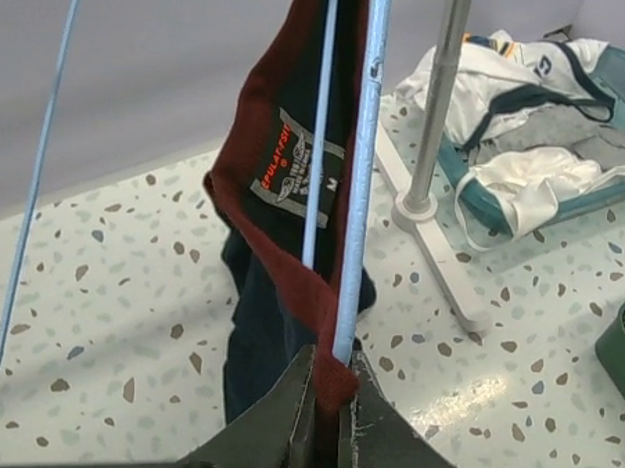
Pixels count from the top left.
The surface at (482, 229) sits 70.1 centimeters from the camera.
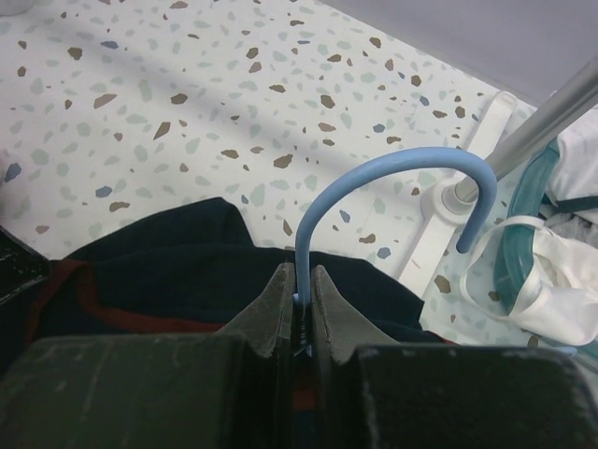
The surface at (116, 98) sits 40.6 centimeters from the camera.
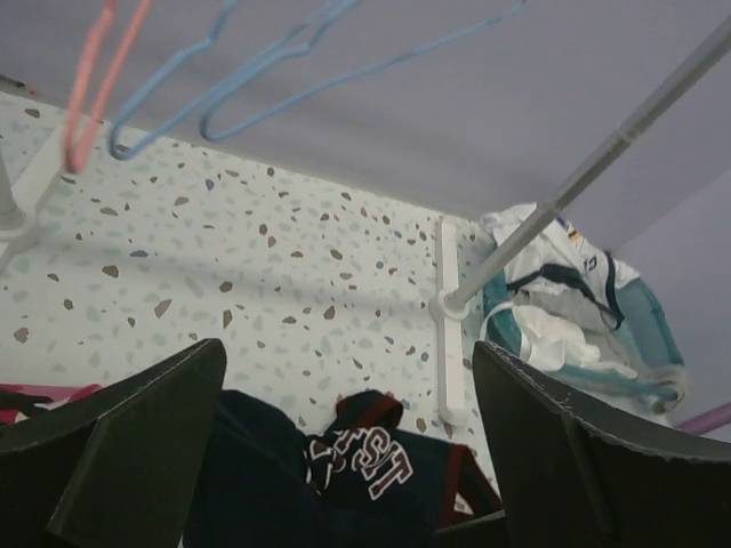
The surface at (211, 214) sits 62.2 centimeters from the camera.
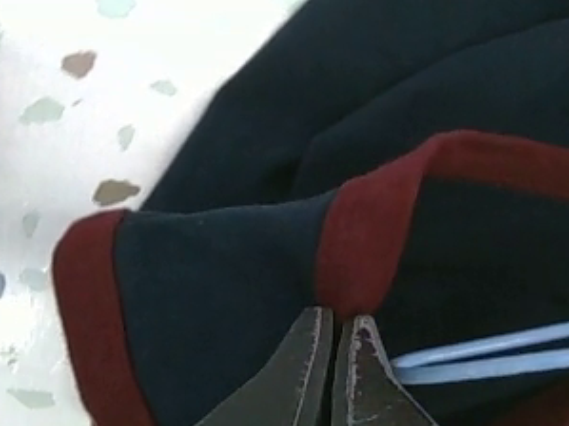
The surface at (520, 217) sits 16.4 centimeters from the camera.
